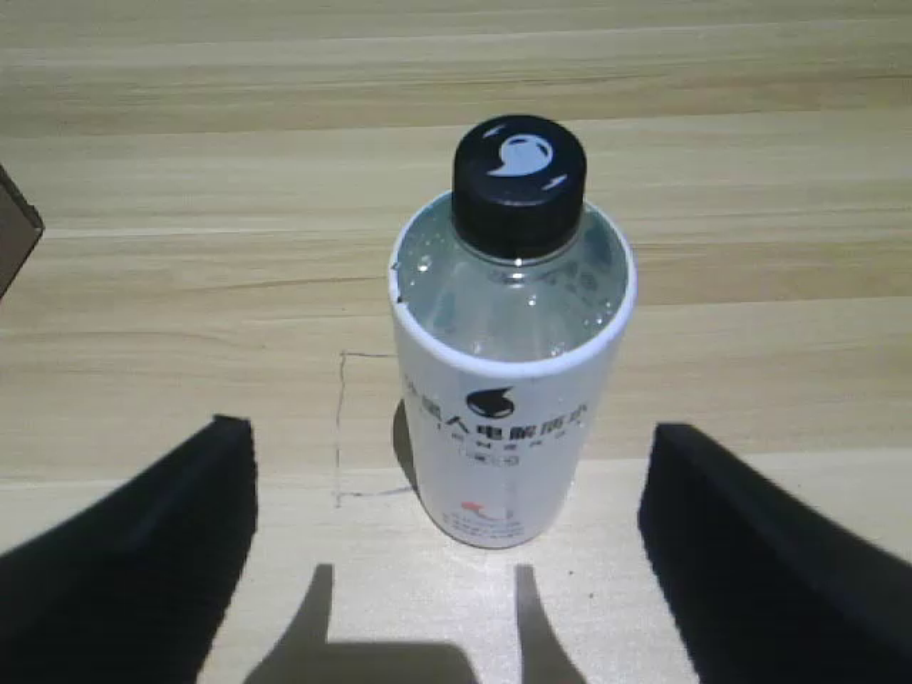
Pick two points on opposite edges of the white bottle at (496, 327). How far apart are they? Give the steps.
Physical span: about 5.9 cm
Edge pixels: (389, 289), (608, 368)
Span in the image = sqrt((608 - 389)^2 + (368 - 289)^2) = 233 px
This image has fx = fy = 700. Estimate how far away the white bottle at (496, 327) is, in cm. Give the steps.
Distance from the camera = focal length * physical span / span in the image = 700 * 5.9 / 233 = 17.7 cm
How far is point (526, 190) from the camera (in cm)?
14.6
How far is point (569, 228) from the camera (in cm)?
15.5
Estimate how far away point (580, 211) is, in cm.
15.8
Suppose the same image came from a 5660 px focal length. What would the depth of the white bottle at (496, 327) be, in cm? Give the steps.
Distance from the camera = focal length * physical span / span in the image = 5660 * 5.9 / 233 = 143.3 cm
